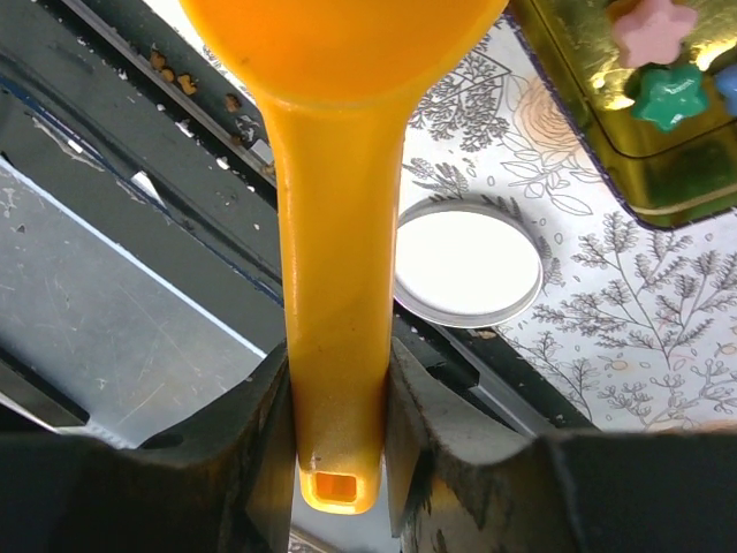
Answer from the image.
Operator: How far is point (39, 173) from me, looking through this camera? Answer in centimeters.
Robot: Approx. 30.1 centimetres.
Operator: what depth is point (539, 303) at
Answer in centimeters.
Robot: Approx. 28.8 centimetres.
Operator: please estimate depth for point (47, 372)
Answer in centimeters.
Robot: Approx. 50.9 centimetres.
Operator: Point (408, 309) — depth? Answer in centimeters.
Robot: Approx. 29.9 centimetres.
Operator: Distance of point (175, 32) from the lens? Answer in centimeters.
Robot: Approx. 22.9 centimetres.
Operator: Straight-line distance, point (408, 309) to point (47, 372)? Answer in centimeters.
Robot: Approx. 43.0 centimetres.
